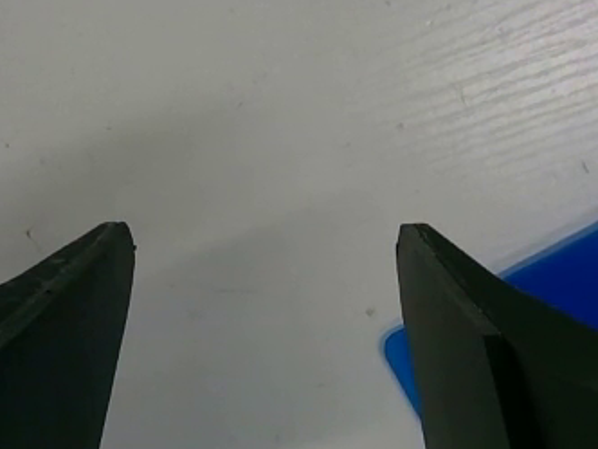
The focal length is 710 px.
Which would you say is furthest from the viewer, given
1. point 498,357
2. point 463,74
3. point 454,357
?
point 463,74

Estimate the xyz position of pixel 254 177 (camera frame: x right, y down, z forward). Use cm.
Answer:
(-1.5, -1.6, 23.9)

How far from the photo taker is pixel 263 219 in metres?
0.241

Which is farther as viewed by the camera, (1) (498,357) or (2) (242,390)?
(2) (242,390)

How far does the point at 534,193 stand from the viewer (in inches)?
9.20

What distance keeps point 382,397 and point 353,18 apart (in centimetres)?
12.9

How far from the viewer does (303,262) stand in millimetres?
242

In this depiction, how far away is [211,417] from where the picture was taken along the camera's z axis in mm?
252

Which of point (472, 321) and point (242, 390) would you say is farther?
point (242, 390)

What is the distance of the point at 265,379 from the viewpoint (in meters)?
0.249

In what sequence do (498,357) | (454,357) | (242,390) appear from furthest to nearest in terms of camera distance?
(242,390)
(454,357)
(498,357)

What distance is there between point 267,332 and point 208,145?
0.067m

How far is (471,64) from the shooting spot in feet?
0.752

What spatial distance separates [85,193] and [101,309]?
4.86 inches

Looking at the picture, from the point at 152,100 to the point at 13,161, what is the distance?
0.054m

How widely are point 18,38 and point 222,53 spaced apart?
2.83 inches

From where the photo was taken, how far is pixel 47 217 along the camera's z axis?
0.246 meters

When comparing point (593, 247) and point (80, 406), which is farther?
point (593, 247)

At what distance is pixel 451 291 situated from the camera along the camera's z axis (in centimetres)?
10.5

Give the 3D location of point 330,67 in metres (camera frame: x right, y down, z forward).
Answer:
(0.010, -0.053, 0.233)

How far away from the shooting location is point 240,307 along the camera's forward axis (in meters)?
0.246

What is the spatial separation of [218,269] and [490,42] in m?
0.119

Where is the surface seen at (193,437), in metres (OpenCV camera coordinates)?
(-0.037, 0.074, 0.254)
